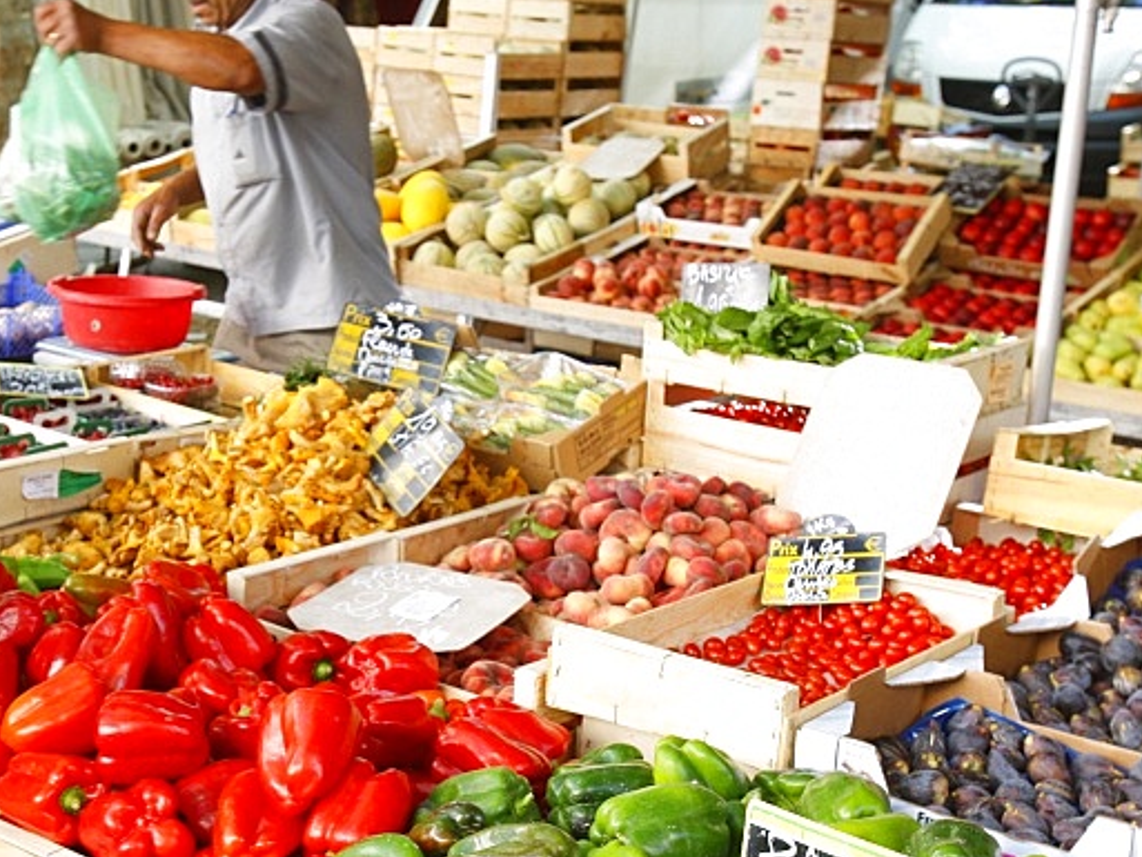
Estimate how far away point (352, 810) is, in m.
2.508
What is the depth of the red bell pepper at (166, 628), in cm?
311.1
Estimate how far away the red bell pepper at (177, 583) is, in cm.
342.5
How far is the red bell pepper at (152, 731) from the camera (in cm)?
274.2
